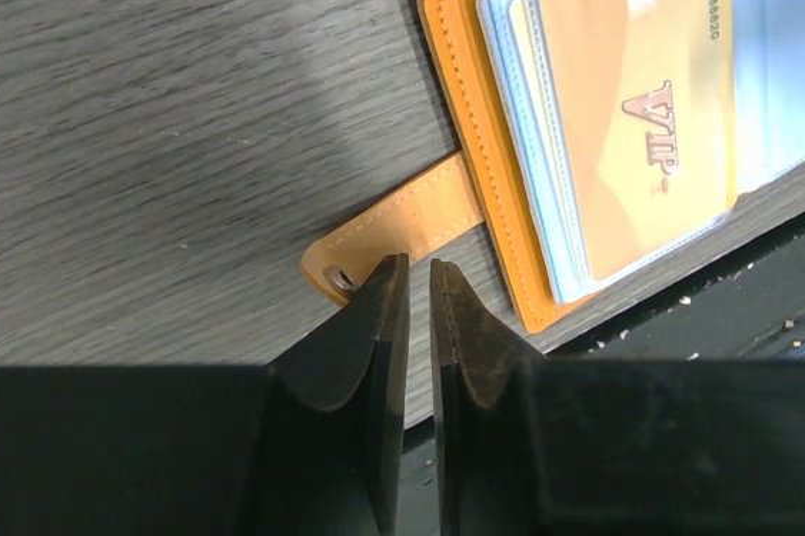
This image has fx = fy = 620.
The camera is separated from the gold credit card at pixel (635, 13) by 146 millimeters.
The gold credit card at pixel (635, 13) is positioned to the gripper's right.
